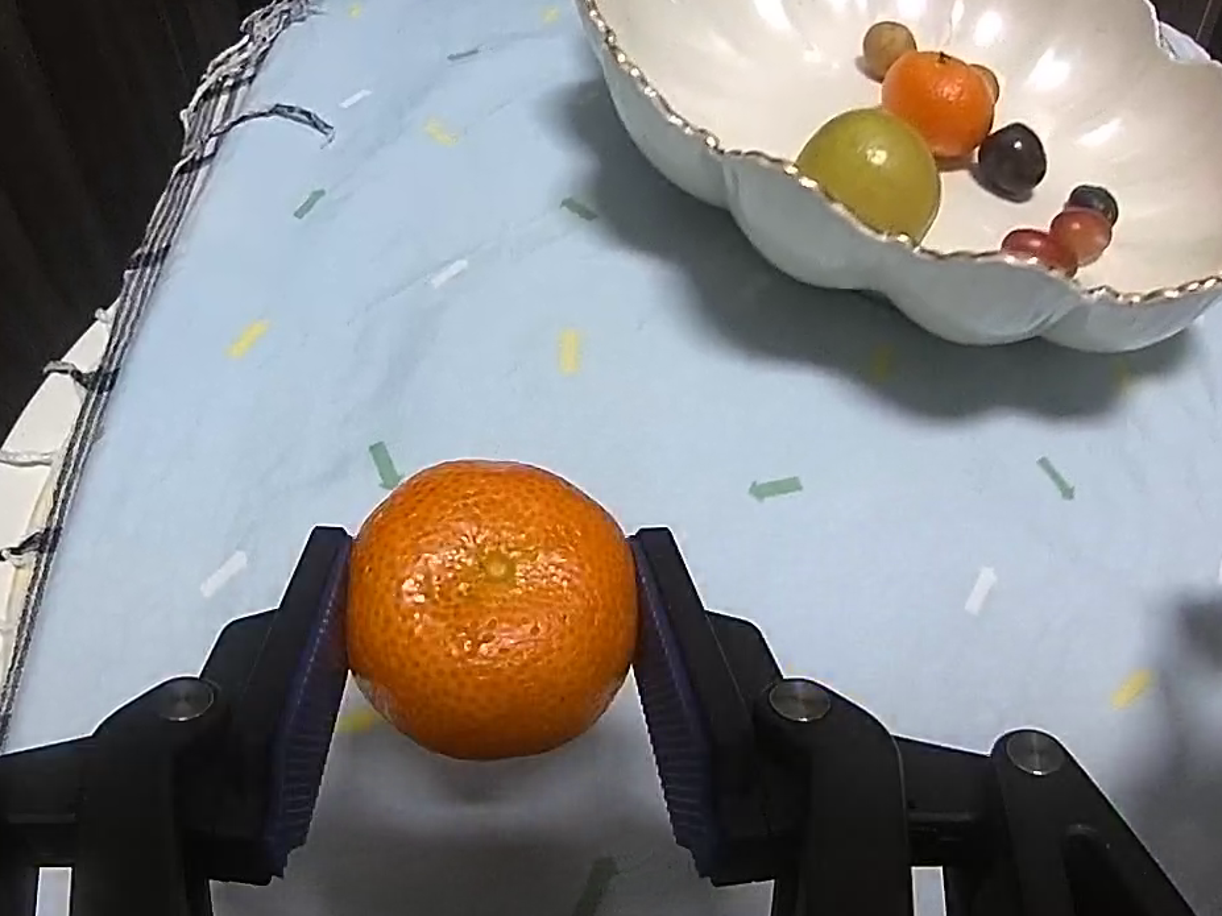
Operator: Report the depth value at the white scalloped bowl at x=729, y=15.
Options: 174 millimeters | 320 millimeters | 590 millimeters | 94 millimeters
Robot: 320 millimeters
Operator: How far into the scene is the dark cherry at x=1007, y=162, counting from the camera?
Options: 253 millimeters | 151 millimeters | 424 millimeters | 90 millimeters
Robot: 253 millimeters
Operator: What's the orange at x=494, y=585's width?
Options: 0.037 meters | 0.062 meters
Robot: 0.037 meters
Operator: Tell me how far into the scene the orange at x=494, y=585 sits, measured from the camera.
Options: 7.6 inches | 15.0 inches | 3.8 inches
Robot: 3.8 inches
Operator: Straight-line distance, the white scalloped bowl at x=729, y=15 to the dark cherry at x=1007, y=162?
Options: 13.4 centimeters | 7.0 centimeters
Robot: 13.4 centimeters
